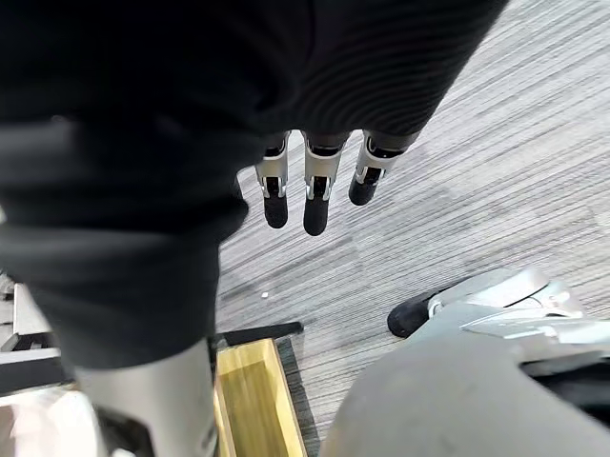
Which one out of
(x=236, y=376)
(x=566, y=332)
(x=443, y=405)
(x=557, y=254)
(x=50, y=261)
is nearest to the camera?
(x=50, y=261)

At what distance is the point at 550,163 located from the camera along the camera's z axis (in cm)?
47.6

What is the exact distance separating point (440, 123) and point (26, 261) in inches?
26.18

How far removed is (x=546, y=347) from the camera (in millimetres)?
98

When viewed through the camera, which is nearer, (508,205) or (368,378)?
(368,378)

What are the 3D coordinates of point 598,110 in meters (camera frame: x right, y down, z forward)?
(0.493, -0.213, 0.455)

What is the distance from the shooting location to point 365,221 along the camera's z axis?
61.0 centimetres

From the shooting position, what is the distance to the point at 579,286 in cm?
43.6

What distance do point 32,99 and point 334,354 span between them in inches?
24.74

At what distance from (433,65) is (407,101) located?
0.012 metres

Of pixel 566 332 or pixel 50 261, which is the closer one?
pixel 50 261

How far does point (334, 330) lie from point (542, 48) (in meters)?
0.659

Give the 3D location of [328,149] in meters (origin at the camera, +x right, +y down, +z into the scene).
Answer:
(0.014, -0.040, 0.126)

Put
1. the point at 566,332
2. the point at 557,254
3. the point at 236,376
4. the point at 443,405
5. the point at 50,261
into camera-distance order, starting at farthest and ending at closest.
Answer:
1. the point at 236,376
2. the point at 557,254
3. the point at 566,332
4. the point at 443,405
5. the point at 50,261

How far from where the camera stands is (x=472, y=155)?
21.03 inches

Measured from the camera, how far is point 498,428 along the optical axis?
0.067 m

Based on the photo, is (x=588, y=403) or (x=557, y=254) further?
(x=557, y=254)

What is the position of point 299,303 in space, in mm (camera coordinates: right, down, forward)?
(6, 142, 651)

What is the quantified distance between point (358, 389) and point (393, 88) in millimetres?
110

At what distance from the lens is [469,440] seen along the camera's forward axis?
68 millimetres

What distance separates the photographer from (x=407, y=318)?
52.8cm

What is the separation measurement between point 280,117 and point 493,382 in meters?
0.095

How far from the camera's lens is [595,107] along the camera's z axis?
0.457 metres
